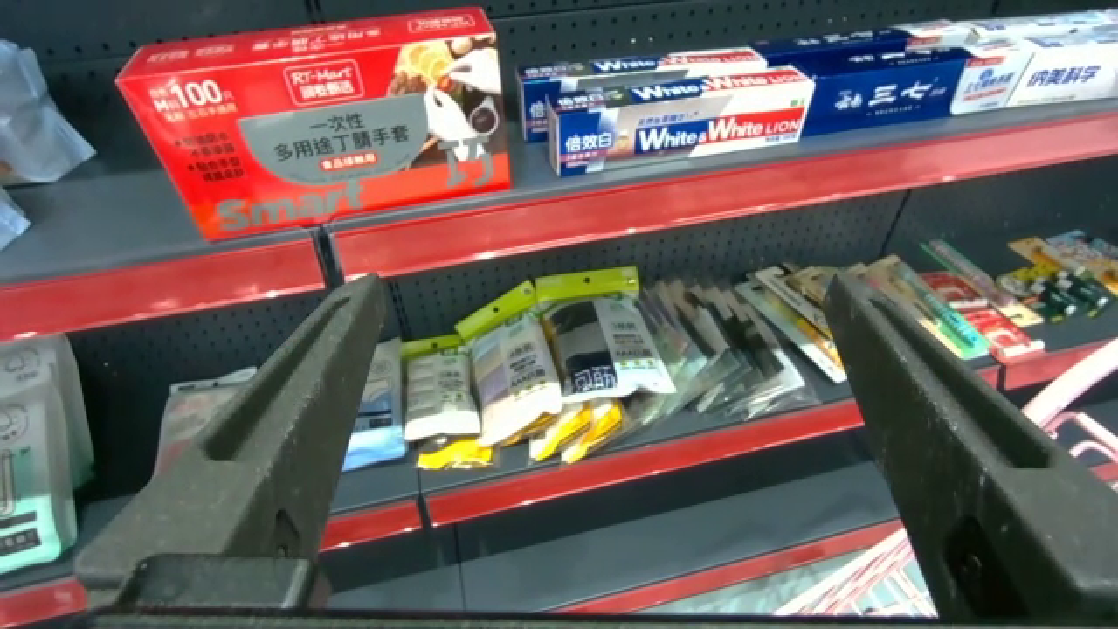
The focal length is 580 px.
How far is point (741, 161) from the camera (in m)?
0.477
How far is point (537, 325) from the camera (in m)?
0.787
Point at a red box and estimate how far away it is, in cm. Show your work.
Position in the image: (311, 123)
Edge pixels: (153, 145), (502, 103)
Span in the image = sqrt((502 - 153)^2 + (145 - 103)^2) = 352 px
Actual span ≈ 22.7 cm
Distance from the camera = focal length * actual span / span in the image = 580 * 22.7 / 352 = 37.4 cm
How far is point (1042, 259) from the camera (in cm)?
102.2
